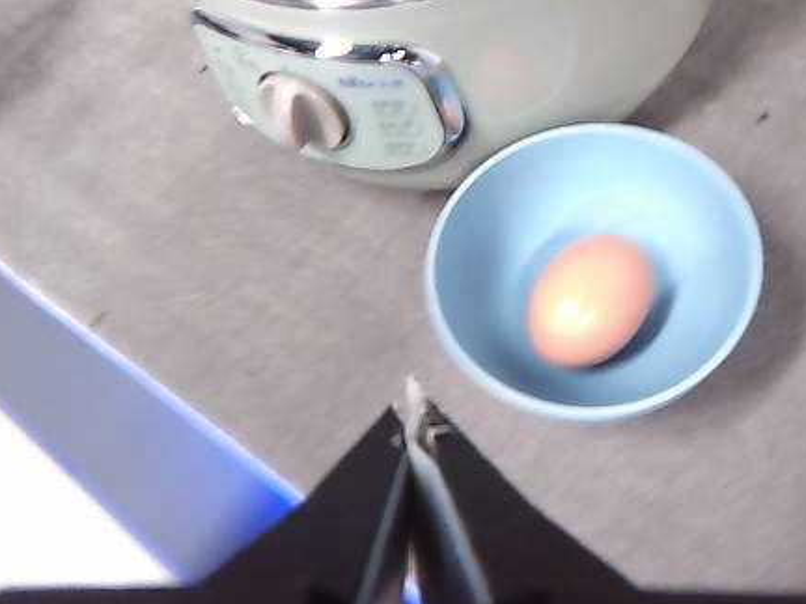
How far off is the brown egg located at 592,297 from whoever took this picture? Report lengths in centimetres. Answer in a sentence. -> The brown egg located at 592,297 appears at a camera distance of 32.2 centimetres.
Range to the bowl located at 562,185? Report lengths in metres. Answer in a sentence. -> The bowl located at 562,185 appears at a camera distance of 0.356 metres.
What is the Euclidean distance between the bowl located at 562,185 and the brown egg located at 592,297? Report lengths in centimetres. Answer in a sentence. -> The straight-line distance between the bowl located at 562,185 and the brown egg located at 592,297 is 5.8 centimetres.
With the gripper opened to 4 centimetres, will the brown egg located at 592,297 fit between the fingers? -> No
